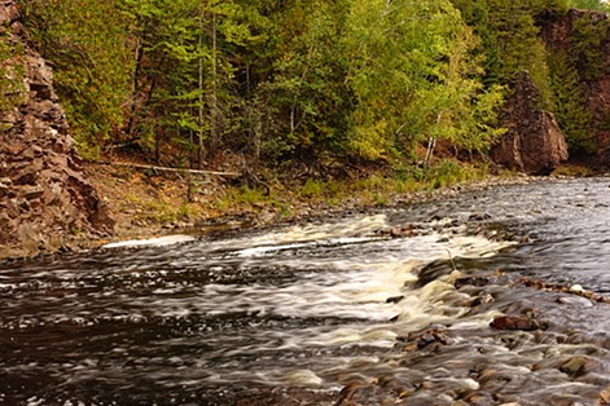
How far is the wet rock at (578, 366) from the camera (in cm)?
494.1
